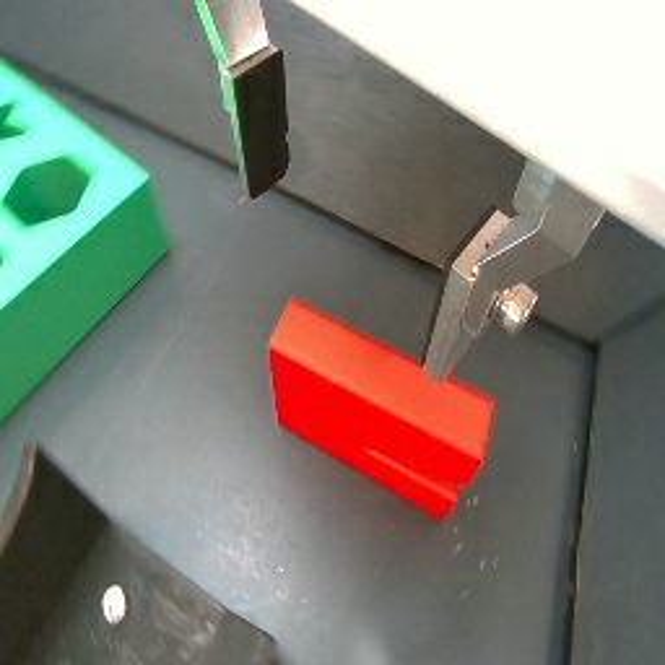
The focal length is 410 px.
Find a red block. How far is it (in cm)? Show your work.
Location: (370, 406)
Opposite edges: (271, 361), (478, 465)
Apparent size = sqrt((478 - 271)^2 + (465 - 361)^2) = 232 px
Actual size: about 9.9 cm
Depth = focal length * actual size / apparent size = 410 * 9.9 / 232 = 17.5 cm
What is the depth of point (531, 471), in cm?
23.0
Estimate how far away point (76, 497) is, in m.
0.178
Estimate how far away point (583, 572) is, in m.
0.195
